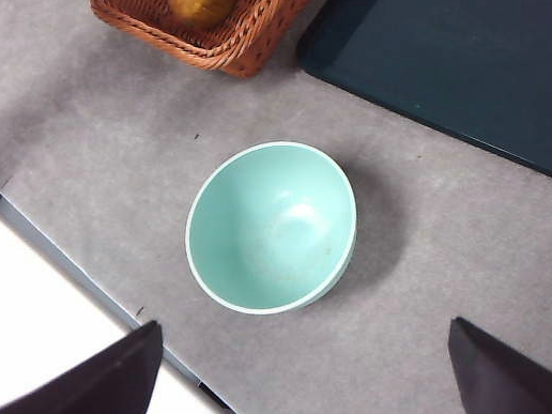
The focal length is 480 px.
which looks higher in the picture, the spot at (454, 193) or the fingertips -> In the picture, the spot at (454, 193) appears higher than the fingertips.
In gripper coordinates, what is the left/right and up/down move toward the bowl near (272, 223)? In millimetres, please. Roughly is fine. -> Go 27 mm to the left and 67 mm down.
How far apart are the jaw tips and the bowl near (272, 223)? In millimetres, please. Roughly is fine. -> About 256 mm from the bowl near (272, 223).
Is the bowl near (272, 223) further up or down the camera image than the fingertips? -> The bowl near (272, 223) is further up in the camera image.
